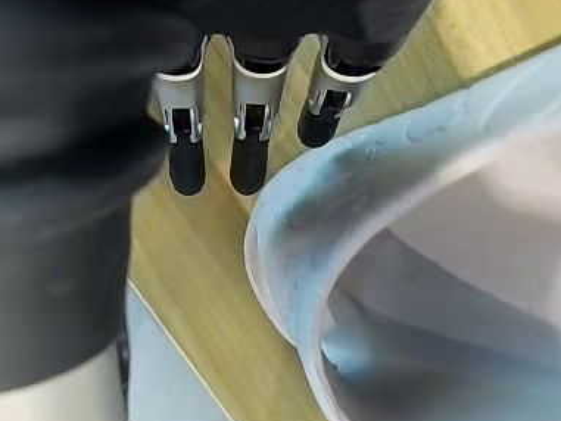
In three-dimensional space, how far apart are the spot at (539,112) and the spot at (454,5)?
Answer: Approximately 5.8 cm.
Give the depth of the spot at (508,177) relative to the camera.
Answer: Approximately 14.6 cm.
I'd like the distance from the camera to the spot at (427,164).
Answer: Approximately 13.2 cm.
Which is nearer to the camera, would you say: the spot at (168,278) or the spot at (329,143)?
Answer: The spot at (329,143).
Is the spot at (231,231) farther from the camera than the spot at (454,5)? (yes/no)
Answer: Yes.
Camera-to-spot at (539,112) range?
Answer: Approximately 12.6 cm.
